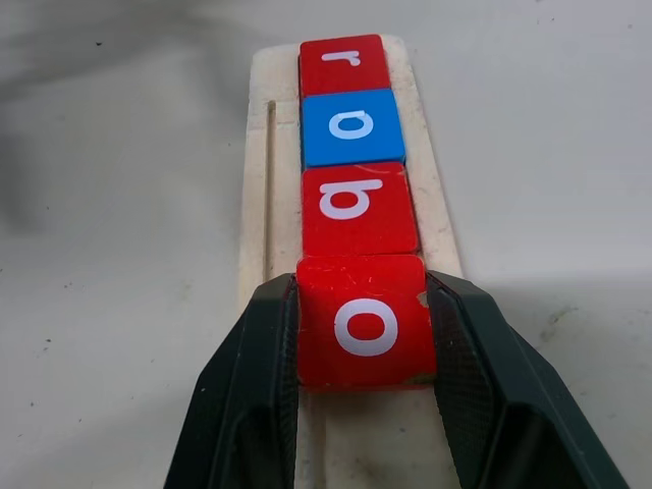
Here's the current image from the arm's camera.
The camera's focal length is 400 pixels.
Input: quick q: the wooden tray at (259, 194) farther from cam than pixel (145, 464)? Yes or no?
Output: Yes
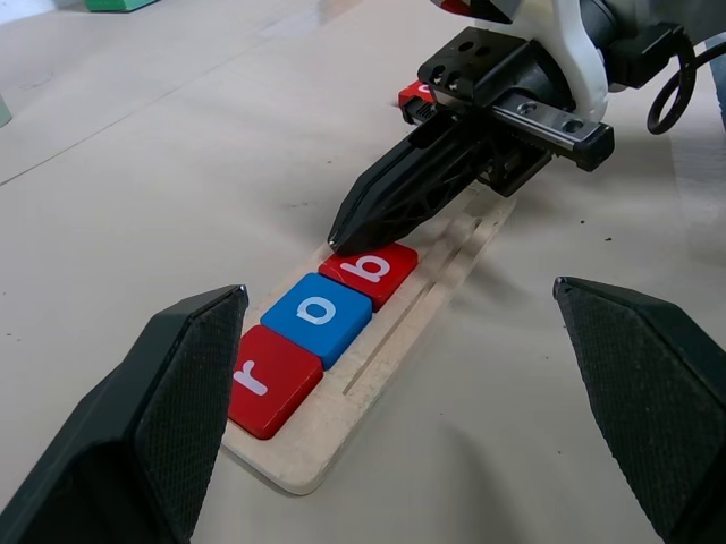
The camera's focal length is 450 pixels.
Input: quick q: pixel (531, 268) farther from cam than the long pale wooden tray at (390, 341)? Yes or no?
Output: Yes
